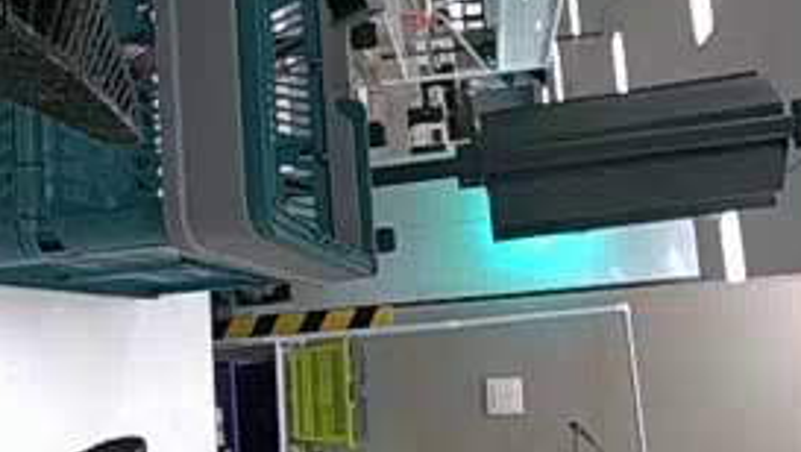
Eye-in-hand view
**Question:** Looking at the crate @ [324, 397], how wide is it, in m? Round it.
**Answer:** Around 0.22 m.

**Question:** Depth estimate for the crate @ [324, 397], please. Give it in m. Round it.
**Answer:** Around 2.04 m.

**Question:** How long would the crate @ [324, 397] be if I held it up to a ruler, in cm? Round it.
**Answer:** Around 32 cm.

